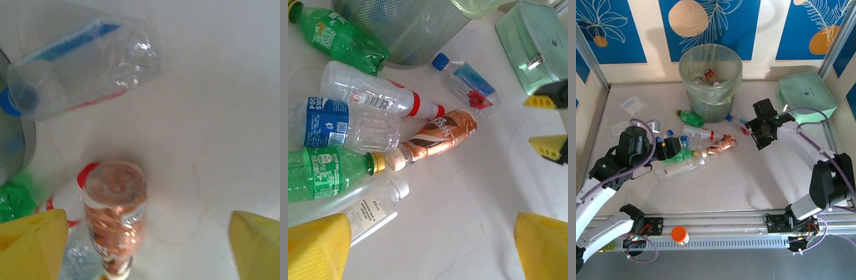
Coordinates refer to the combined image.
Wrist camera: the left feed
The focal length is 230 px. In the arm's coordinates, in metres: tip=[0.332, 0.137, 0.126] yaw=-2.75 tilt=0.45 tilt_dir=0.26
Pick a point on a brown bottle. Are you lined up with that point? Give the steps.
Brown bottle: at (115, 216)
Where the gripper would land: (208, 133)
Offset right in the picture ≈ -0.052 m
Offset up in the picture ≈ -0.058 m
Picture right, in the arm's axes = (cos(yaw), sin(yaw)) = (cos(-2.75), sin(-2.75)) = (-0.924, -0.382)
Picture up, in the arm's axes = (-sin(yaw), cos(yaw)) = (0.382, -0.924)
Move = offset right × picture right + offset up × picture up = -0.052 × (-0.924, -0.382) + (-0.058) × (0.382, -0.924) = (0.026, 0.073) m
Goal = tip + move = (0.332, 0.137) + (0.026, 0.073) = (0.358, 0.210) m
Length of the move = √(0.026² + 0.073²) = 0.077 m
Lined up (within 0.02 m)? 0.077 ≥ 0.02, so no
